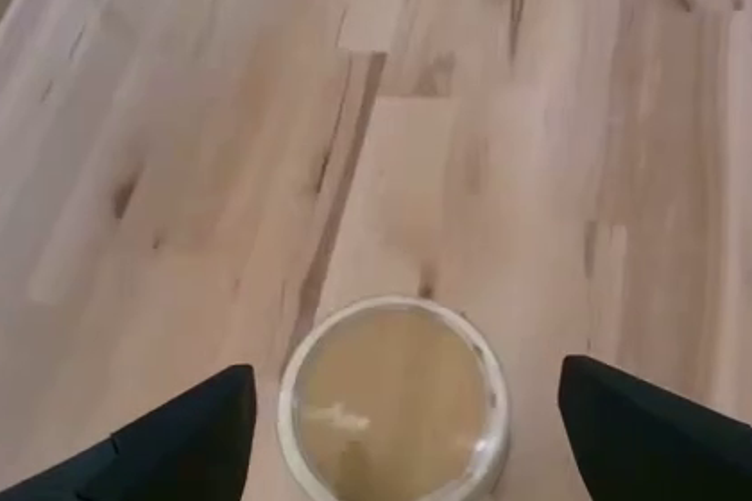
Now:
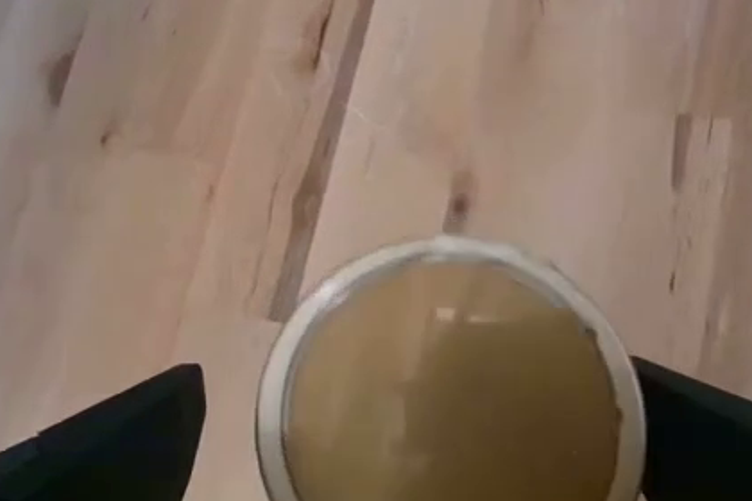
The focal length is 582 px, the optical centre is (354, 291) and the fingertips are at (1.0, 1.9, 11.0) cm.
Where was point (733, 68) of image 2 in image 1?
[625, 190]
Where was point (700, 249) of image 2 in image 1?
[609, 318]
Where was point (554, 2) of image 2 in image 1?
[495, 147]
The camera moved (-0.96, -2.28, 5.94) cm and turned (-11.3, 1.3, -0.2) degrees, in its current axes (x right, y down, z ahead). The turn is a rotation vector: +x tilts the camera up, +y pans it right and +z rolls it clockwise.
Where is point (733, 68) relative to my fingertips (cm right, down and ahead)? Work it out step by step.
Same point in image 1: (625, 190)
Lens distortion: small
With the camera's turn undone = (625, 190) rotated by (11.3, -1.3, 0.2) degrees = (624, 69)
Disparity in x = 624 - 733 = -109 px
Pixels from centre = 624 - 354 = 270 px
Depth = (focal length · move right - pixels from centre · move ahead) / disparity = (582 · (-0.96) - 270 · 5.94) / (-109) = (-558.72 - 1603.8) / (-109) = -2162.52 / (-109) = 19.8 cm
Right of the camera ≈ 13.1 cm
Down from the camera ≈ -7.7 cm
Offset = (right, down, depth) - fingertips = (13.1, -7.7, 19.8) - (1.0, 1.9, 11.0) = (12.1, -9.6, 8.8) cm
Between the fingers? no
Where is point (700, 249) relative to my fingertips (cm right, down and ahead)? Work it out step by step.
Same point in image 1: (609, 318)
Lens distortion: small
With the camera's turn undone = (609, 318) rotated by (11.3, -1.3, 0.2) degrees = (596, 204)
Disparity in x = 596 - 700 = -104 px
Pixels from centre = 596 - 354 = 242 px
Depth = (focal length · move right - pixels from centre · move ahead) / disparity = (582 · (-0.96) - 242 · 5.94) / (-104) = (-558.72 - 1437.48) / (-104) = -1996.2 / (-104) = 19.2 cm
Right of the camera = (x - centre x) · depth / focal length = (700 - 354) · 19.2 / 582 = 11.4 cm
Down from the camera = (y - centre y) · depth / focal length = (249 - 291) · 19.2 / 582 = -1.4 cm
Offset = (right, down, depth) - fingertips = (11.4, -1.4, 19.2) - (1.0, 1.9, 11.0) = (10.4, -3.3, 8.2) cm
Between the fingers? no
